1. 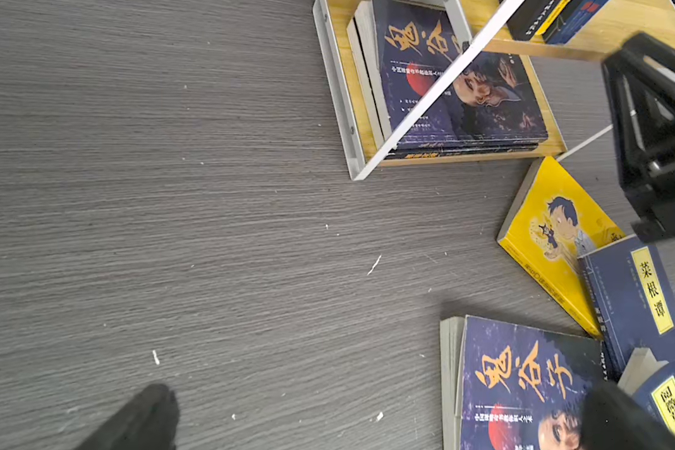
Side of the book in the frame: right.
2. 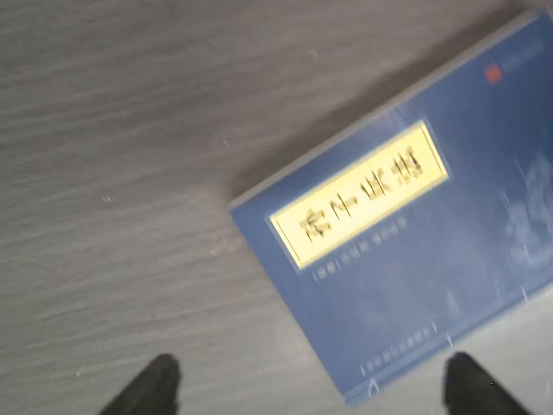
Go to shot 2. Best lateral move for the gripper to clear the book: left.
